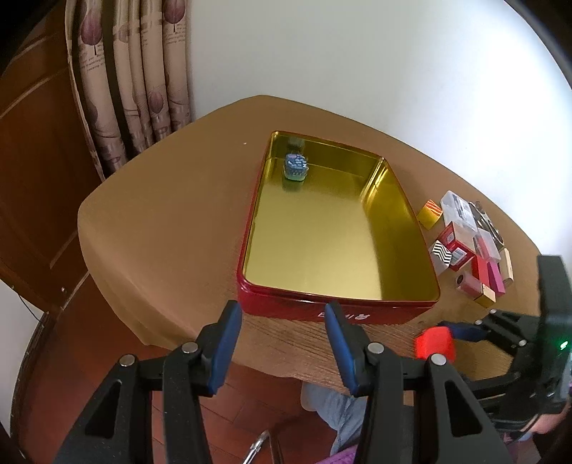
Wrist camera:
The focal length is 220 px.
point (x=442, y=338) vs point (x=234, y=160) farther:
point (x=234, y=160)
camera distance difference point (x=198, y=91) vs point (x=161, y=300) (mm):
442
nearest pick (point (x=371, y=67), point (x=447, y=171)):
point (x=371, y=67)
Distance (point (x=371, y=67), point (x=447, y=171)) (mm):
339
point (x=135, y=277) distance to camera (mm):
195
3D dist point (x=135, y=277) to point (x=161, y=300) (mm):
44
